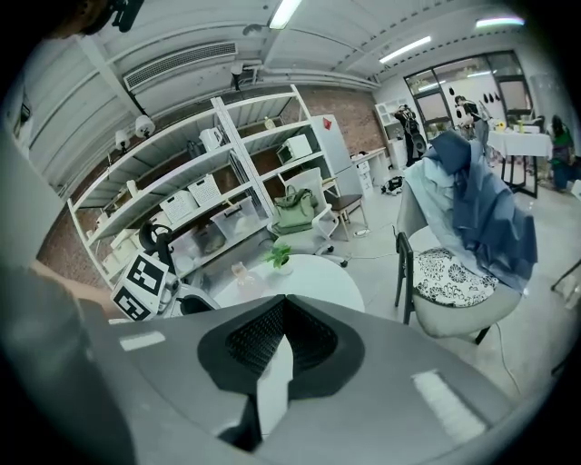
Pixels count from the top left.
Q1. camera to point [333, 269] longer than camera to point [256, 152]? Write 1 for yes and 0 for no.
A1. 0

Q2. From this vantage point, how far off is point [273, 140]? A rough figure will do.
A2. 161 centimetres

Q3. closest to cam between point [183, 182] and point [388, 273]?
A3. point [388, 273]

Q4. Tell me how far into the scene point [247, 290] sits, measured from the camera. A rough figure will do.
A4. 36 centimetres

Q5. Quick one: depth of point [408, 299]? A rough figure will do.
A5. 34 centimetres

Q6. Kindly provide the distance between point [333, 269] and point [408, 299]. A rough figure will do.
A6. 30 centimetres

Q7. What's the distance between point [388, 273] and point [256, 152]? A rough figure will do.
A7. 208 centimetres

